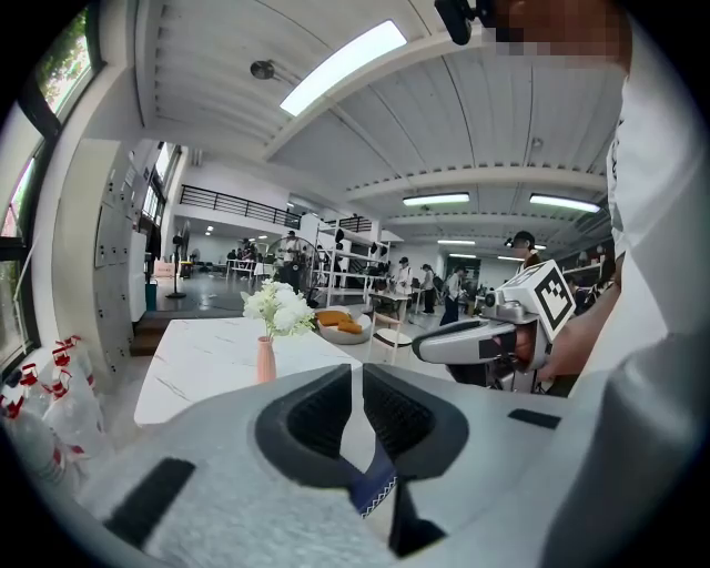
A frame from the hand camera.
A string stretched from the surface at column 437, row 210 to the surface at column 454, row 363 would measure 4.5m.
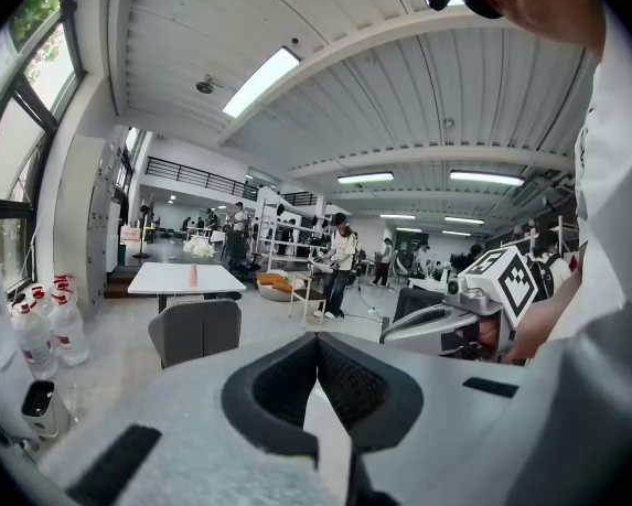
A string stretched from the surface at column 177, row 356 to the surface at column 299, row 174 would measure 4.1m.
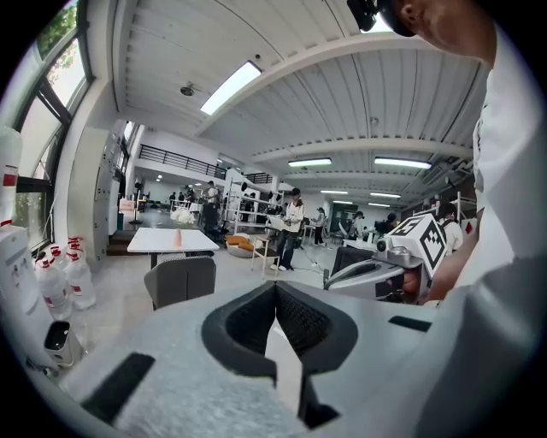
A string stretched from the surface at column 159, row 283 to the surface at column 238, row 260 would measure 2.2m.
